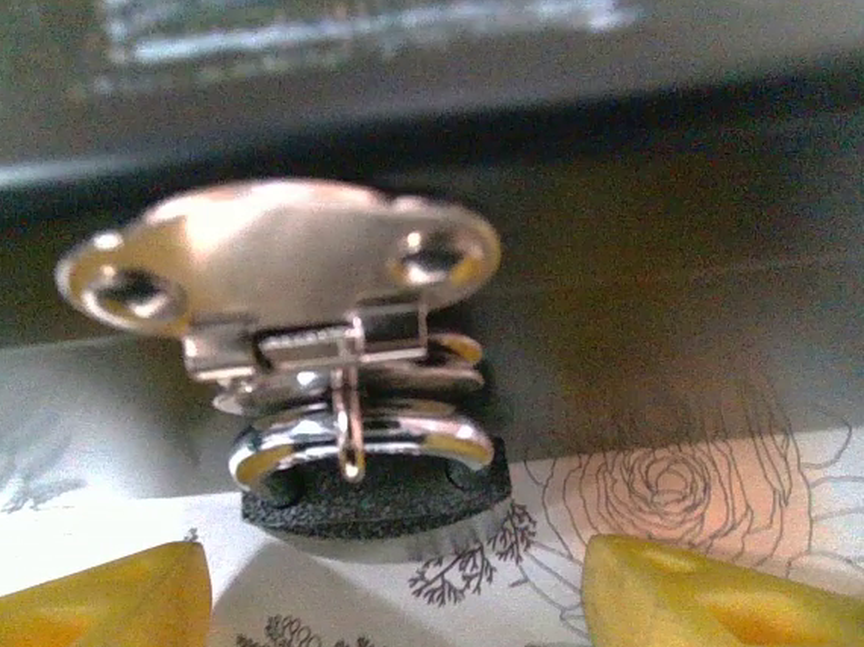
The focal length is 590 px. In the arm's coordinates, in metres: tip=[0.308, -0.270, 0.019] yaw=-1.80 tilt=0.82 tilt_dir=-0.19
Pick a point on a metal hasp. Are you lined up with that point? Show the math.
Metal hasp: pixel (281, 275)
Where the gripper would land, going straight down: (395, 565)
Offset right in the picture ≈ -0.006 m
Offset up in the picture ≈ 0.021 m
Picture right, in the arm's axes = (cos(yaw), sin(yaw)) = (cos(-1.80), sin(-1.80)) = (-0.227, -0.974)
Picture up, in the arm's axes = (-sin(yaw), cos(yaw)) = (0.974, -0.227)
Move = offset right · picture right + offset up · picture up = -0.006 · (-0.227, -0.974) + 0.021 · (0.974, -0.227) = (0.022, 0.001) m
Goal = tip + move = (0.308, -0.270) + (0.022, 0.001) = (0.330, -0.269) m
Distance to move = √(0.022² + 0.001²) = 0.022 m
Lined up (within 0.02 m)? 0.022 ≥ 0.02, so no
